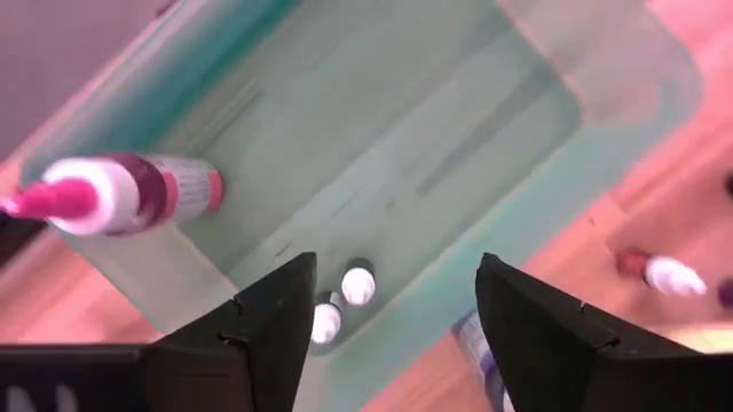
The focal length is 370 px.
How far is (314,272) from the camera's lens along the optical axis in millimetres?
96

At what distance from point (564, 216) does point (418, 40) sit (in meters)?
0.140

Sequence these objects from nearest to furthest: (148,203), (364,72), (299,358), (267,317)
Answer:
(267,317) → (299,358) → (148,203) → (364,72)

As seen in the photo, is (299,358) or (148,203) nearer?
(299,358)

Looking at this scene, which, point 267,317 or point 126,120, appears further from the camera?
point 126,120

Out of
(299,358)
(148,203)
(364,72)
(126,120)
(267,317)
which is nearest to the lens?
(267,317)

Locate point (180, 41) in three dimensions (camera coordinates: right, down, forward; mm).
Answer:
(-90, -80, 175)

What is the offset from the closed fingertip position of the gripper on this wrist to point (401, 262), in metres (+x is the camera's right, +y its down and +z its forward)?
(0.010, 0.014, 0.121)

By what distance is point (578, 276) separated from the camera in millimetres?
233

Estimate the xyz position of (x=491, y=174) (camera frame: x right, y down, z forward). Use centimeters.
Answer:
(7.5, -2.1, 22.6)

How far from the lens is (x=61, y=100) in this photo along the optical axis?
220mm

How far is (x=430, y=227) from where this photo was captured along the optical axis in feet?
0.750

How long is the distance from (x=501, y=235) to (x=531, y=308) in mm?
160

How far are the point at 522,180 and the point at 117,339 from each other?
274 millimetres

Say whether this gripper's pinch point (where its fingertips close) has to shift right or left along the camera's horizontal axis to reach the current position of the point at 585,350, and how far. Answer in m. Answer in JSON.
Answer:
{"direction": "right", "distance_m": 0.026}

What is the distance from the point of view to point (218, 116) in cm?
21.9

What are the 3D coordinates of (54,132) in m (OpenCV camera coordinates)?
(-0.191, -0.047, 0.222)

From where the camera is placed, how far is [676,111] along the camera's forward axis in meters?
0.224

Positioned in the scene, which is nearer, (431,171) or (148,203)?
(148,203)

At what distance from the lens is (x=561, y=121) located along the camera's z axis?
0.224 metres

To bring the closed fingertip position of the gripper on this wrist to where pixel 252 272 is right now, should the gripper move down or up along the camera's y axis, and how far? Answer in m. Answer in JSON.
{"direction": "down", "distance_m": 0.021}

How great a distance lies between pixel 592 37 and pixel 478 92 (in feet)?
0.249

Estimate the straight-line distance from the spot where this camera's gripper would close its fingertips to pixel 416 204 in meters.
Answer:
0.121

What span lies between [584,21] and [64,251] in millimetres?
347

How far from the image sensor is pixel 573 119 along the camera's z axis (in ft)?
0.734

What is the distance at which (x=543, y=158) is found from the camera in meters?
0.226

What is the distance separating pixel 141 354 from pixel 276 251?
198 mm
